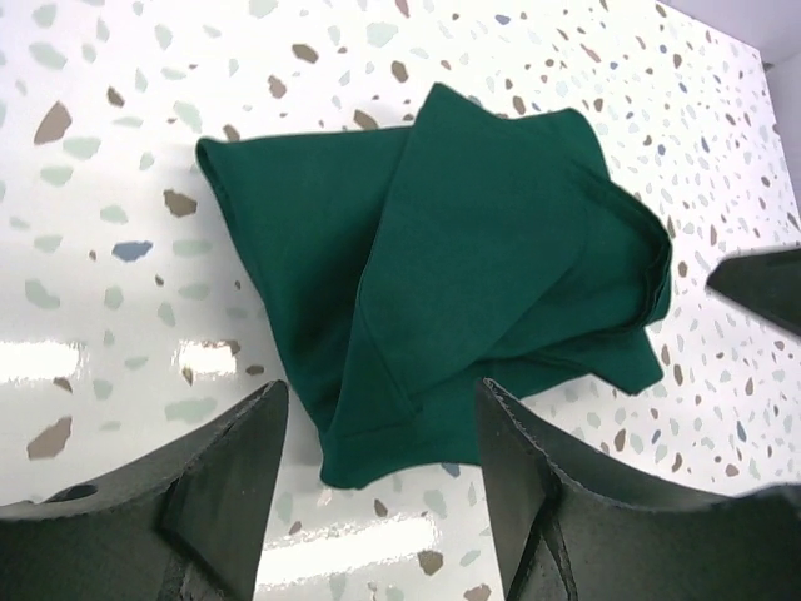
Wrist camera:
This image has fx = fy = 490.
Query: Sideways adjustment for the green cloth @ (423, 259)? Tell me briefly.
Result: Estimate: 0.016 meters right.
Query: How much further along its pointing direction must the tool tip go to reach the level of the green cloth? Answer in a sentence.
Result: It's 0.087 meters.
